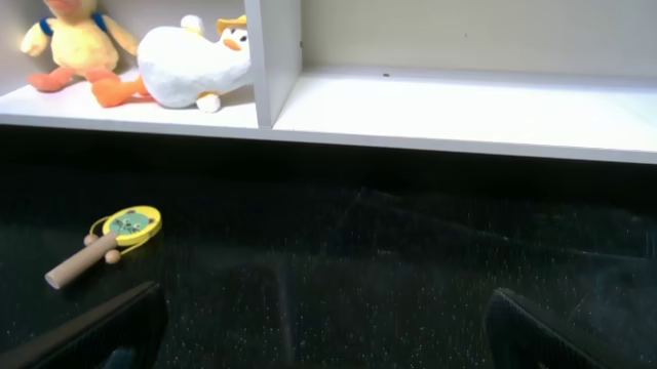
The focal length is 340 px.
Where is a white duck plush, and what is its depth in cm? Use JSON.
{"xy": [192, 70], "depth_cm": 30.8}
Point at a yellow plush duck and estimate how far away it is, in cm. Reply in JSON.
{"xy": [78, 31], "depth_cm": 37.4}
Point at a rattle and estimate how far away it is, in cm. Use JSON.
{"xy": [133, 224], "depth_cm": 31.8}
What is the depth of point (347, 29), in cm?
42.5
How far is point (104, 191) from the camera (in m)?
0.38
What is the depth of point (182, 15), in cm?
40.0
